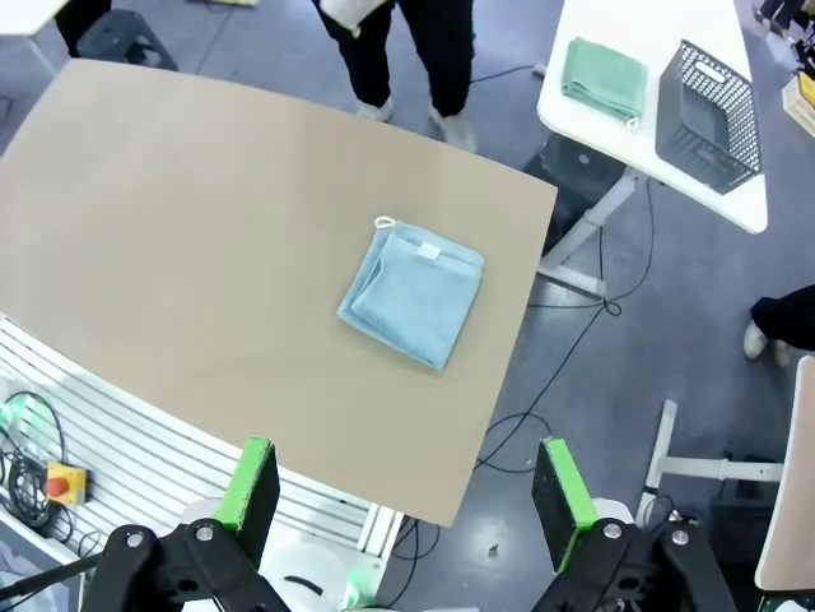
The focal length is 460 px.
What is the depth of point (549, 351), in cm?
163.2
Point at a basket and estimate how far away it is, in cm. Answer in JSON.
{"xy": [706, 114], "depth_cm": 87.5}
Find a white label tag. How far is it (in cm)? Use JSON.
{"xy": [428, 251], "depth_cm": 71.1}
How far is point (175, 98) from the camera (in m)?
0.78
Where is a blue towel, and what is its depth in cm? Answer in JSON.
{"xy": [411, 293], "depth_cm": 68.5}
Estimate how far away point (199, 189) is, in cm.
73.1
